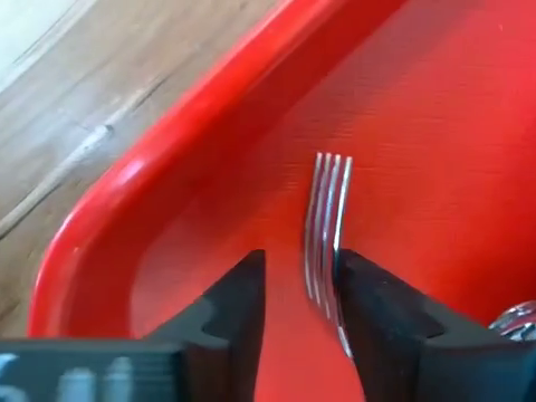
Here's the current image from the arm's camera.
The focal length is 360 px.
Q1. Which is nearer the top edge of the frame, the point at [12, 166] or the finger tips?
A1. the point at [12, 166]

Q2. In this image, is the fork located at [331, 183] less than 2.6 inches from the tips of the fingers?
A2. yes

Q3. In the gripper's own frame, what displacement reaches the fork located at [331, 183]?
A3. right 0.3 inches; up 0.9 inches; forward 0.3 inches

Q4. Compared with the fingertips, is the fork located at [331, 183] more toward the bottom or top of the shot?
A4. top

